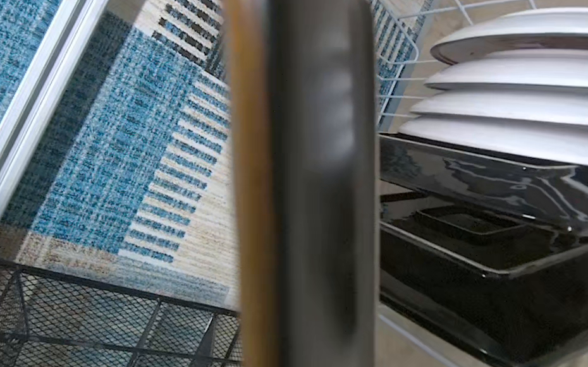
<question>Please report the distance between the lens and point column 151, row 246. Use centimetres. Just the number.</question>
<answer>50.9</answer>
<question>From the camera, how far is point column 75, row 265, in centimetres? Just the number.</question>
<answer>47.5</answer>
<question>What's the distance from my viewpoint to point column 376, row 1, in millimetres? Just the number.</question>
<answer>572</answer>
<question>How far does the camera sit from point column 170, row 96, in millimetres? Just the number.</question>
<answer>482</answer>
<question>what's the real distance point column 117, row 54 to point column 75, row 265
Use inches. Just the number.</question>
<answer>8.3</answer>
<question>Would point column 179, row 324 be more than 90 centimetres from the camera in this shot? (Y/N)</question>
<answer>N</answer>
